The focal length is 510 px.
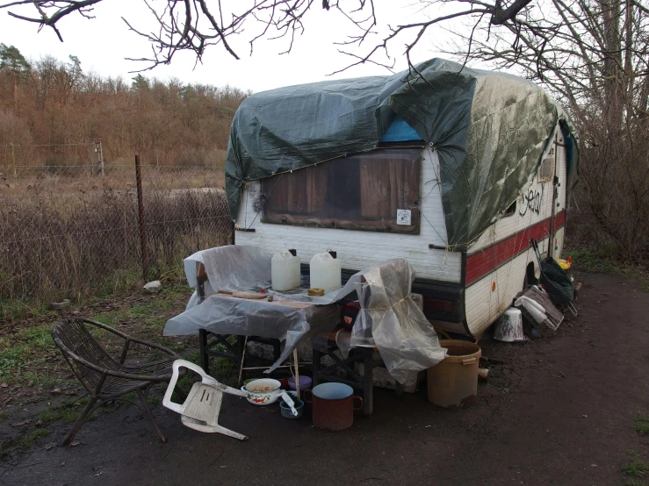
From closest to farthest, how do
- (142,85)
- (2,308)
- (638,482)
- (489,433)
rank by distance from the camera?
(638,482)
(489,433)
(2,308)
(142,85)

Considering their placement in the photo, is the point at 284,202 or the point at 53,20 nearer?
the point at 53,20

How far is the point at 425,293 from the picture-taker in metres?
4.33

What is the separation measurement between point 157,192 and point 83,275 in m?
2.14

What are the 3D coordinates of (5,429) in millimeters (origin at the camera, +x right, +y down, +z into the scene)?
(-2392, 1400, 3814)

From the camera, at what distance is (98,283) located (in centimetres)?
737

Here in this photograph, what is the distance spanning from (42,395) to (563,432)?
13.9 feet

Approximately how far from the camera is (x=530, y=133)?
5480 millimetres

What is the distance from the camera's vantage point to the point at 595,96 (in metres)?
11.0

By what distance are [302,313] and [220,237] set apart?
5.88 meters

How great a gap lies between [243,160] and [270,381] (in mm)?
2285

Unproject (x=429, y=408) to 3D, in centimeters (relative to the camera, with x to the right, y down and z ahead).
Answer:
(86, 136, 419)

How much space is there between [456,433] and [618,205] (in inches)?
323

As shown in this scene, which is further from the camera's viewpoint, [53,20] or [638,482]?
[638,482]

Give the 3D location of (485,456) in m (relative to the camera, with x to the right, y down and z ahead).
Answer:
(1.10, 1.46, 3.47)

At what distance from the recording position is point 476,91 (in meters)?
4.25

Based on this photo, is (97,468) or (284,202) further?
(284,202)

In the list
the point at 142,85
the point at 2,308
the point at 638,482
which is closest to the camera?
the point at 638,482

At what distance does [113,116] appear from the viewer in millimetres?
27234

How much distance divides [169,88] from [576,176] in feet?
113

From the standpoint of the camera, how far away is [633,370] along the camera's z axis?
5.00 metres

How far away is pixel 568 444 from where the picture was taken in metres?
3.62

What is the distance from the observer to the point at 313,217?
503 cm
